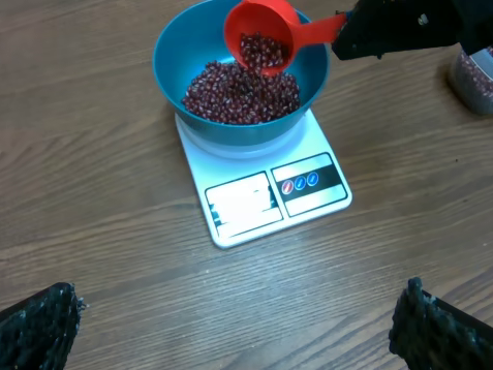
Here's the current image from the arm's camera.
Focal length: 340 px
With depth held fixed, what translation aligns the gripper with the scoop located at (264, 30), in m? Round it.
Right 0.02 meters and up 0.07 meters.
side-to-side offset of the scale located at (260, 194) from fingertips
Answer in m. Round it.
Right 0.02 meters.
how far till the fingertips are even with the scale located at (260, 194)
Answer in m. Round it.
0.24 meters.
